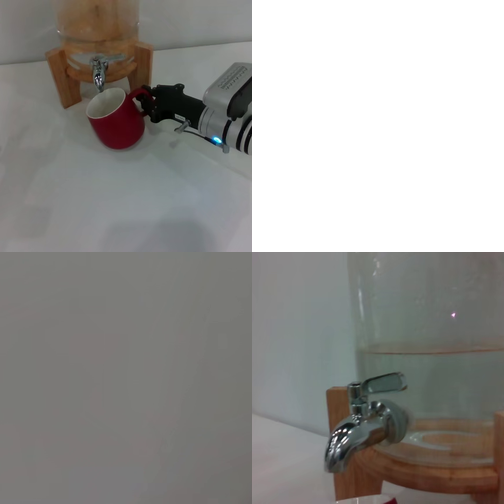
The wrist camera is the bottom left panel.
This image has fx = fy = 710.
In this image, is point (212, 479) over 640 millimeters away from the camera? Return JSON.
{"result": false}
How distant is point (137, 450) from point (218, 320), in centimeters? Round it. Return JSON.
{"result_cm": 10}
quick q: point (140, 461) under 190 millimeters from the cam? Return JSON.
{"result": false}
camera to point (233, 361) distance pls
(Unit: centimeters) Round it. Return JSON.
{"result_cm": 47}
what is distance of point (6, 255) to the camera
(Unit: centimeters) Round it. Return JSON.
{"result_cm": 43}
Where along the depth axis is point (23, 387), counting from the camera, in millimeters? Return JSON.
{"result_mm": 426}
